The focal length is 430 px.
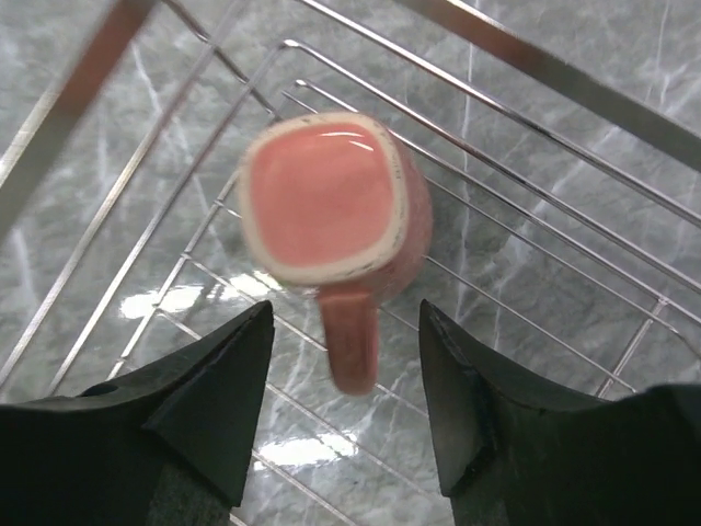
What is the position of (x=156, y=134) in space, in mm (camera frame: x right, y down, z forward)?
(-111, -69, 234)

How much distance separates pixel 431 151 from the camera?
222 mm

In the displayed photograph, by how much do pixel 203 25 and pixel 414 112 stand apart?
0.415 feet

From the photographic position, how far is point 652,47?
0.706 ft

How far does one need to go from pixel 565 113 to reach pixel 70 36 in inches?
10.75

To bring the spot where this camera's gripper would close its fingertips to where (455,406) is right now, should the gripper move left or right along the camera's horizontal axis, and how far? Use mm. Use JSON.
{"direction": "right", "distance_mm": 26}

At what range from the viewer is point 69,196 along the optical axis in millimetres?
237

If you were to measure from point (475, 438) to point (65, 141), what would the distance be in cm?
13.8

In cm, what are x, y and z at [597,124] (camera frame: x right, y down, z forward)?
(12.1, -6.9, 21.6)

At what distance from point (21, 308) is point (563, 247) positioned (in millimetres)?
294

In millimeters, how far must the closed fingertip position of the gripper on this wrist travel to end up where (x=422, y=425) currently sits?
103

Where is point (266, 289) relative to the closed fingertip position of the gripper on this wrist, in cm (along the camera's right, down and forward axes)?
(-4.3, -0.3, 7.8)

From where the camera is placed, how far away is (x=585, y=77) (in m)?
0.113

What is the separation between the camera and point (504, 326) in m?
0.217

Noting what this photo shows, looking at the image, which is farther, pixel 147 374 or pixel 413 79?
pixel 413 79

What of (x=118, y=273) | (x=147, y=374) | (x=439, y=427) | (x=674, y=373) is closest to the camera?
(x=147, y=374)

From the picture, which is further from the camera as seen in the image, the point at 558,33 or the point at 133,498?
the point at 558,33

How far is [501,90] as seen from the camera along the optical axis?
220 millimetres

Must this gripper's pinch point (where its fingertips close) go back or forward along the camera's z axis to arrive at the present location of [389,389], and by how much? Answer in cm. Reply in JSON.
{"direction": "forward", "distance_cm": 7.1}

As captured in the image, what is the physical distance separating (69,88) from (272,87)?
0.123 m

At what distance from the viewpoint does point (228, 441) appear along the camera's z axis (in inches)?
4.06

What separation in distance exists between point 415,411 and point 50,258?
0.216 m

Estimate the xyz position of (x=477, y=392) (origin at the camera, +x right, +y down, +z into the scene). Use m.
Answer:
(0.021, 0.024, 0.078)

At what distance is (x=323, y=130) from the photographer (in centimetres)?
10.9

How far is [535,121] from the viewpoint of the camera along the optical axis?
0.219 meters

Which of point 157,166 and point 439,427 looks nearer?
point 439,427

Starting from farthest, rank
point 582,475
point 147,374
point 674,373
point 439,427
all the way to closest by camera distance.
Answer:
point 674,373, point 439,427, point 147,374, point 582,475
